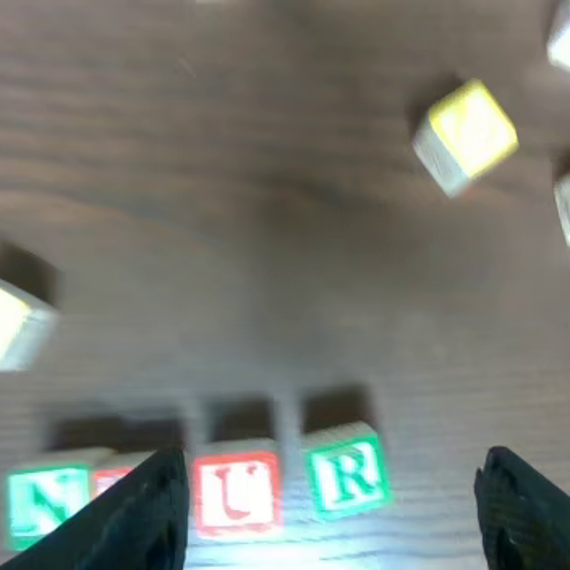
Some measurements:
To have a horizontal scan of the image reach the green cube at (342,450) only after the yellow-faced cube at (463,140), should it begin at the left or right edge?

right

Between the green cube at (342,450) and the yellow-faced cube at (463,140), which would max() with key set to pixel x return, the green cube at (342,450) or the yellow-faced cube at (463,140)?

the yellow-faced cube

